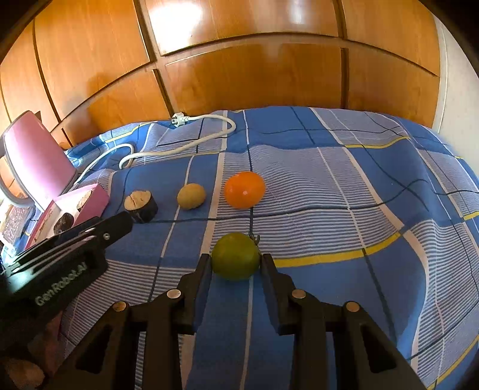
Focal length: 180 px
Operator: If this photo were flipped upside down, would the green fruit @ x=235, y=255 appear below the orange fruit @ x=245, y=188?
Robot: no
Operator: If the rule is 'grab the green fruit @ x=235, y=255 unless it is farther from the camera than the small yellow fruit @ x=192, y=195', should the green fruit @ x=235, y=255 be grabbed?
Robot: yes
